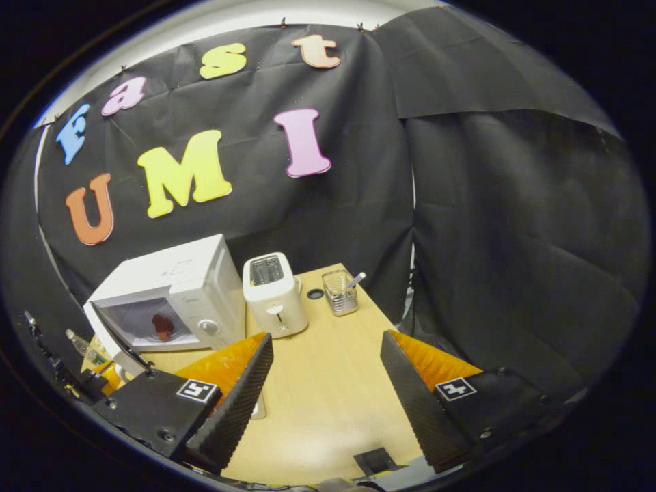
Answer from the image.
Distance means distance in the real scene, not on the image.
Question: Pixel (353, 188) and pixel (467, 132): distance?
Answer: Looks like 52.2 centimeters.

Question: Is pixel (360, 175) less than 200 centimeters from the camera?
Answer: yes

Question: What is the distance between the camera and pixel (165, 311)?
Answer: Looks like 51.9 centimeters.

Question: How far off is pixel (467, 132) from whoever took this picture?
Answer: About 50.4 centimeters.

